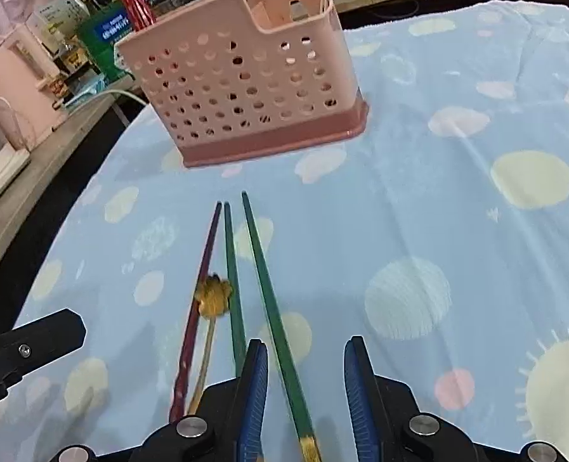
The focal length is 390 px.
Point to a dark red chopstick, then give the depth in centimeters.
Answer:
[193,317], 24.3 centimeters

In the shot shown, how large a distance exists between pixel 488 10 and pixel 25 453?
0.694 meters

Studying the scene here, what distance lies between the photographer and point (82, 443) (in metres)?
0.208

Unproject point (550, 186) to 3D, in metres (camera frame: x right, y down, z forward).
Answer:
(0.158, -0.030, 0.195)

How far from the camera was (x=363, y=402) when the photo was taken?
86 millimetres

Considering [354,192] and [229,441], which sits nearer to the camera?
[229,441]

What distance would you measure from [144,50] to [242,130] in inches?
4.43

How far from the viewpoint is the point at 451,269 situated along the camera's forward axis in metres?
0.192

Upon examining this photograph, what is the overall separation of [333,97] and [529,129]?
0.151 m

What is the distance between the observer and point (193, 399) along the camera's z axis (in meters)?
0.202

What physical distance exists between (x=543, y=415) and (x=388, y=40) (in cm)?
43.4

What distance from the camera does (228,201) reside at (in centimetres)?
31.3

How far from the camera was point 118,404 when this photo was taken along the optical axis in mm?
219

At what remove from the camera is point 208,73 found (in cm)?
29.5

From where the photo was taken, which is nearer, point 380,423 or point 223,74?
point 380,423

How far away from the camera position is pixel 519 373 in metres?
0.142

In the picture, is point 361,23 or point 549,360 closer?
point 549,360

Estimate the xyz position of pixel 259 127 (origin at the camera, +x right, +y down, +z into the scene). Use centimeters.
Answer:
(-2.1, -8.8, 32.5)

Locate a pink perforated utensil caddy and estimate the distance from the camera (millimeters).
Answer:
(248, 82), 295 millimeters
